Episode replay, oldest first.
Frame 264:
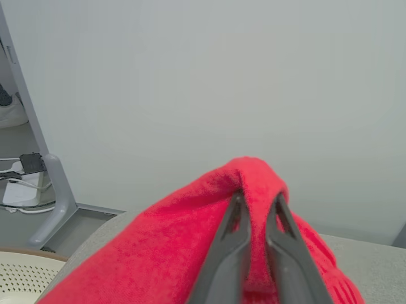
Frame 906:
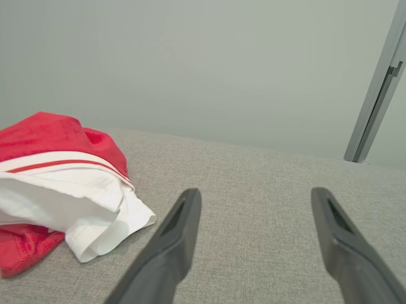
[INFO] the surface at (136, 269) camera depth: 0.073 metres
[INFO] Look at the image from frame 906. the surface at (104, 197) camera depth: 0.212 metres
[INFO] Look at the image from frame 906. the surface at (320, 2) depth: 0.536 metres
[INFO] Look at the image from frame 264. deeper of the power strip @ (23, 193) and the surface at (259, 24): The power strip @ (23, 193)
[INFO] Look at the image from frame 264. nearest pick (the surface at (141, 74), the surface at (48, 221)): The surface at (141, 74)
